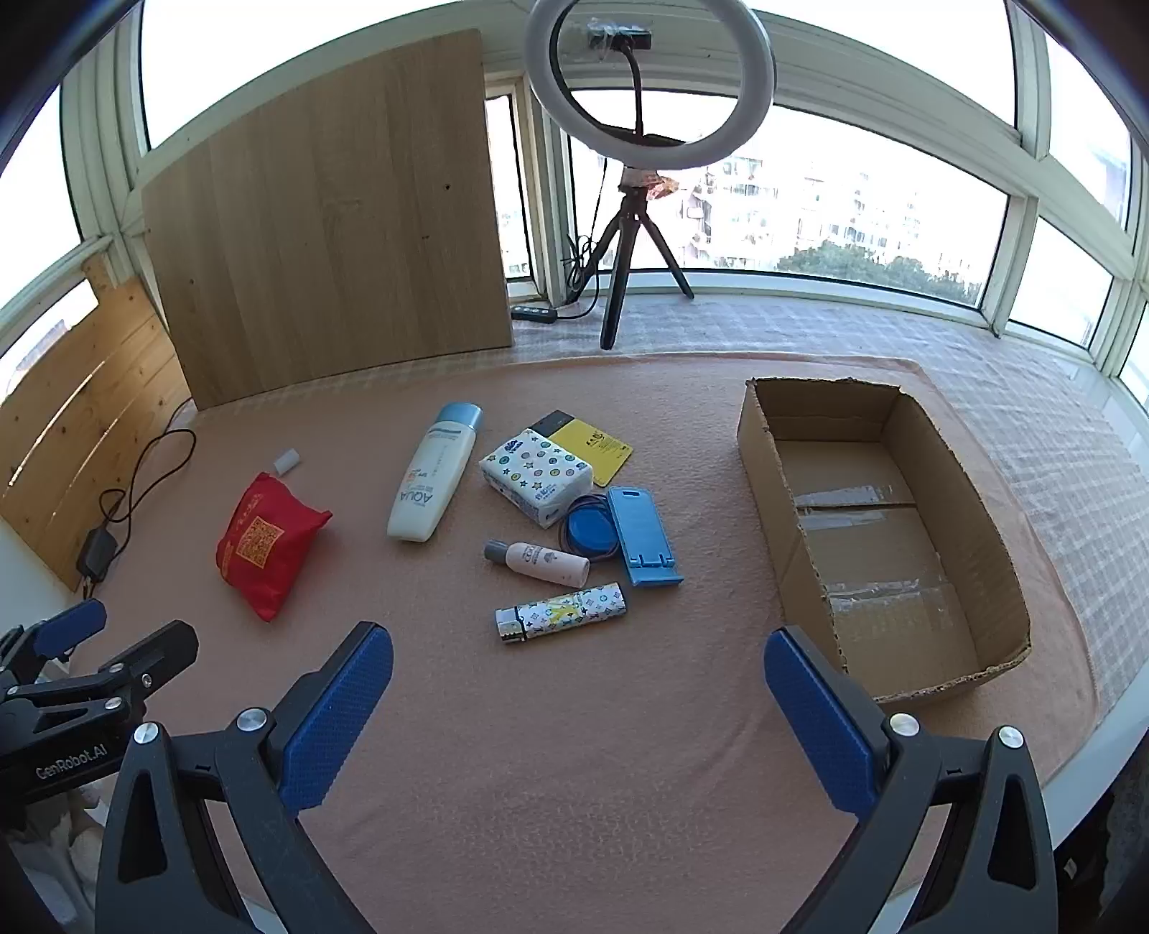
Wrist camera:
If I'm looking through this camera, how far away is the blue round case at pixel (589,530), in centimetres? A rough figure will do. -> 30 centimeters
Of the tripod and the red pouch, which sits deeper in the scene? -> The tripod
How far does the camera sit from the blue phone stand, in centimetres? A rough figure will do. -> 29 centimeters
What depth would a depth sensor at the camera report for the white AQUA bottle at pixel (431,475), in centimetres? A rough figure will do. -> 33 centimeters
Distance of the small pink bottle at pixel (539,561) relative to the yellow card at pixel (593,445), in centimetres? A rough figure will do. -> 13 centimeters
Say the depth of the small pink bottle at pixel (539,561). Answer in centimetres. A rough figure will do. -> 28 centimeters
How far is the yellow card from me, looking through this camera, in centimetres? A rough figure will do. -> 38 centimeters
